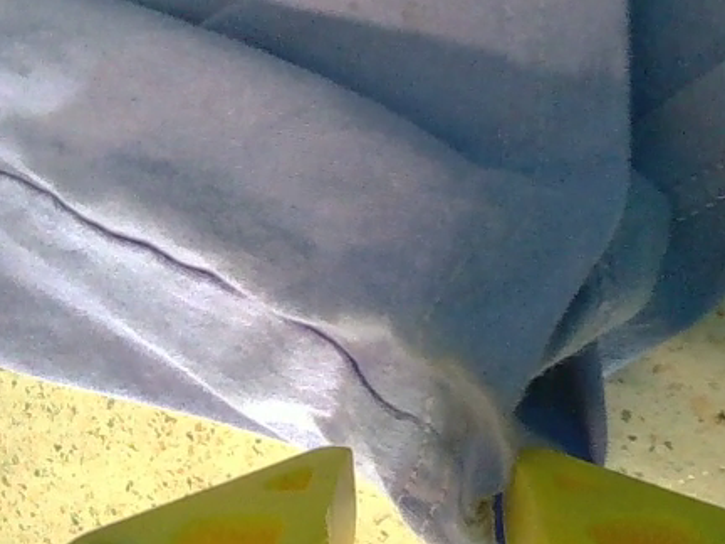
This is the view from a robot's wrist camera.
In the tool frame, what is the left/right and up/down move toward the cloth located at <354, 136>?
1.4cm to the left, 3.4cm up

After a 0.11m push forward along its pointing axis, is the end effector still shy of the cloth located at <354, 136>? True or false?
False

